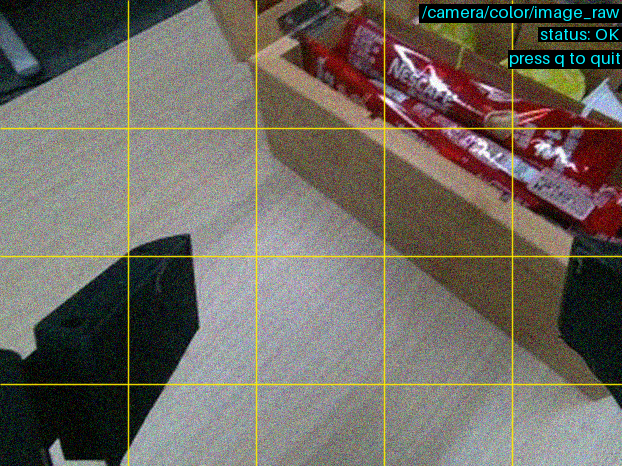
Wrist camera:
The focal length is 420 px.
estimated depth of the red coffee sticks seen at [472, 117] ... 19.0 centimeters
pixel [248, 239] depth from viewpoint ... 25.5 centimeters
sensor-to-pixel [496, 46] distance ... 27.4 centimeters
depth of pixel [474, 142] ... 18.3 centimeters
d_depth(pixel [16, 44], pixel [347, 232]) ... 128.6 centimeters
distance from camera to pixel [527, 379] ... 19.5 centimeters
